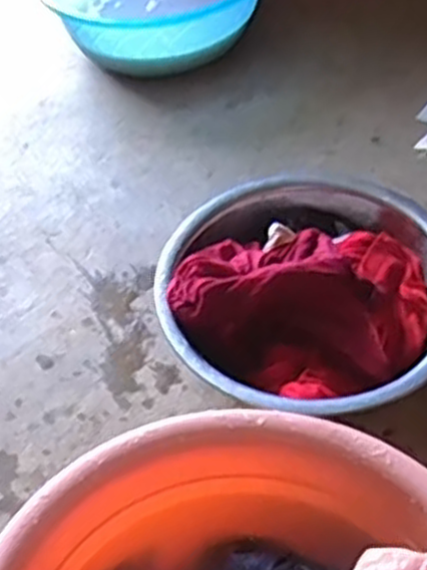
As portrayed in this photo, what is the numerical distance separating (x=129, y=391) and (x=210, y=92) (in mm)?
603

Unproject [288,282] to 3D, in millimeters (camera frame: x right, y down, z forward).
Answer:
(79, -1, 834)

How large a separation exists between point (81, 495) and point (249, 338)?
0.28m

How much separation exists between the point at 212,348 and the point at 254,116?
497 millimetres

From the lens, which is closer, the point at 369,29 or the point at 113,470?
the point at 113,470

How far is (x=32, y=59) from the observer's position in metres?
1.40

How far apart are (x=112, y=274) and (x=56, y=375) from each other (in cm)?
17.9

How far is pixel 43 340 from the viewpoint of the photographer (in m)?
0.97

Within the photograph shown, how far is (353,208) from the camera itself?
3.246 feet

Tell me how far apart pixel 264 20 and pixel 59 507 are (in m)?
1.01

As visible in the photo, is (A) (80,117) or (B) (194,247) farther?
(A) (80,117)

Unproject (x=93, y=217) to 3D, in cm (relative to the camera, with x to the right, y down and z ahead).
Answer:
(-17.2, -9.5, 112.1)

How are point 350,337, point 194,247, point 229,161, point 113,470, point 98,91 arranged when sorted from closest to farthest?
point 113,470
point 350,337
point 194,247
point 229,161
point 98,91

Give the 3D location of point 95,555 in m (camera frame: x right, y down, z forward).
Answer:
(-0.106, 0.243, 0.672)

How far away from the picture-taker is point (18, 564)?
0.62 m

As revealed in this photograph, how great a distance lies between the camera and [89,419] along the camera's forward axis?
893 millimetres

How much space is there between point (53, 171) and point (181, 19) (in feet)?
1.04

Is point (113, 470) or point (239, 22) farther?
point (239, 22)

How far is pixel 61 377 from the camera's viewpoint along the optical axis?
3.047 ft

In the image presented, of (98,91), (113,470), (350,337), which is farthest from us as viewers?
(98,91)

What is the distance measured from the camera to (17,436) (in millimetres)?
885

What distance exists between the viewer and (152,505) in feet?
2.27

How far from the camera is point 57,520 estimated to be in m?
0.65
